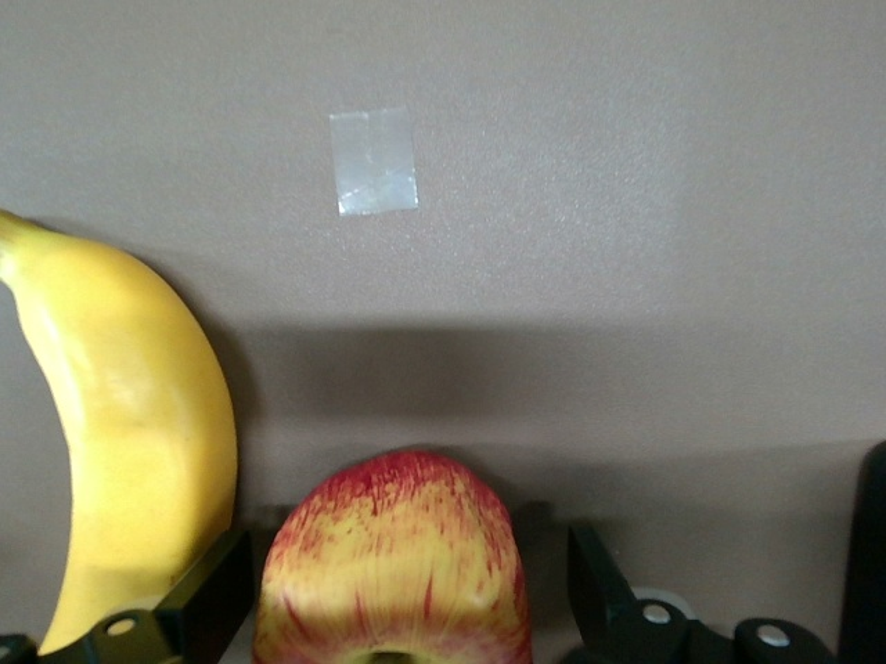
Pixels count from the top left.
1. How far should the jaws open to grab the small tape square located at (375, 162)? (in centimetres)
About 2.3 centimetres across.
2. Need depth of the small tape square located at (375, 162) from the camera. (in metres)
0.157 metres, roughly.
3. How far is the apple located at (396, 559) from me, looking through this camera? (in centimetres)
I'd estimate 11.2 centimetres.
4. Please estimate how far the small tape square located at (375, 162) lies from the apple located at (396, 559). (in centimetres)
They're about 10.8 centimetres apart.
